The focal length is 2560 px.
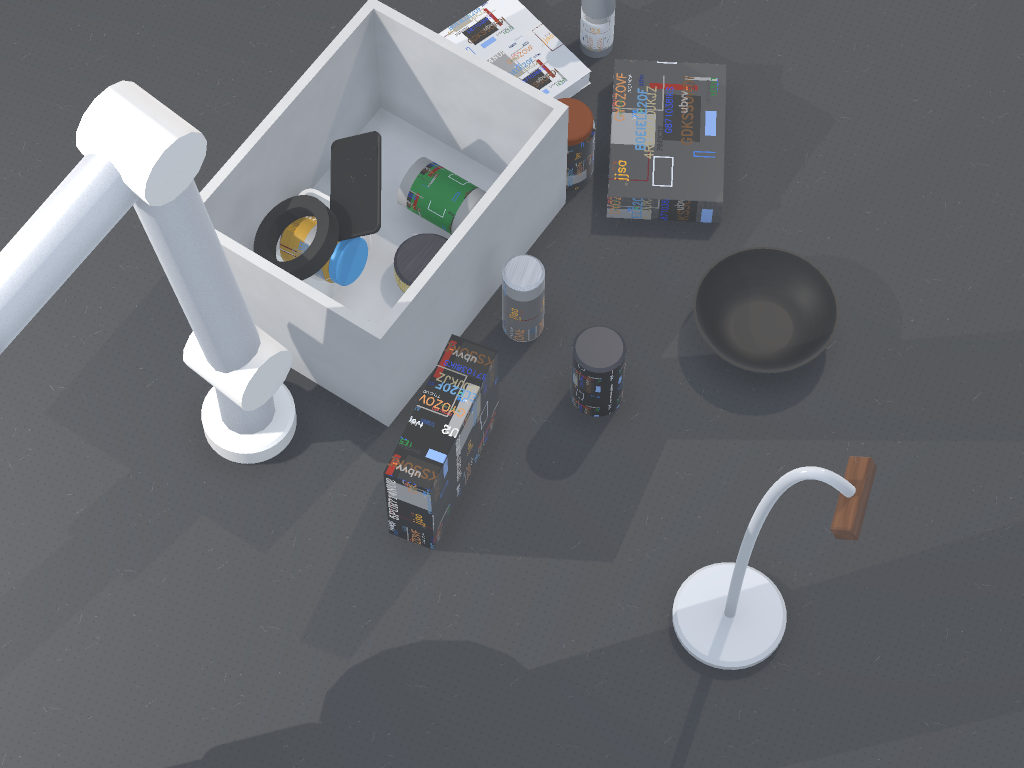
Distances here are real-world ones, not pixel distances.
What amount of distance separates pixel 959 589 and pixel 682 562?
335 mm

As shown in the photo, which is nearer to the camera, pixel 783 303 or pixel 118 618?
pixel 118 618

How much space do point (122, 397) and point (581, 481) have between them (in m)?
0.587

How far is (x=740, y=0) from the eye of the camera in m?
3.507

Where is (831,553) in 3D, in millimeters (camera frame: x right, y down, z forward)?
(388, 206, 3106)

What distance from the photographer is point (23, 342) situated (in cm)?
324.9

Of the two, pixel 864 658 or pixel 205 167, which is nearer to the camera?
pixel 864 658

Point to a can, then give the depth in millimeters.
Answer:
[523, 297], 3147 millimeters

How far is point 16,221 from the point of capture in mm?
3336

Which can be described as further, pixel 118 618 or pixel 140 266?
pixel 140 266

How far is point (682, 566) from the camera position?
3.098m

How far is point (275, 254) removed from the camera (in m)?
3.191

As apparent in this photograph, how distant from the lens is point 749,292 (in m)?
3.275

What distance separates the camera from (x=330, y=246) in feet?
10.299

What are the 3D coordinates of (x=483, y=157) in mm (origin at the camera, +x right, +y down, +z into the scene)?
(-37, -297, 3357)

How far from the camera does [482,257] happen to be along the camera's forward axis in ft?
10.393

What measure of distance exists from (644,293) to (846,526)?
68.5 centimetres

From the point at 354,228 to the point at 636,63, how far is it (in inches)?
19.24
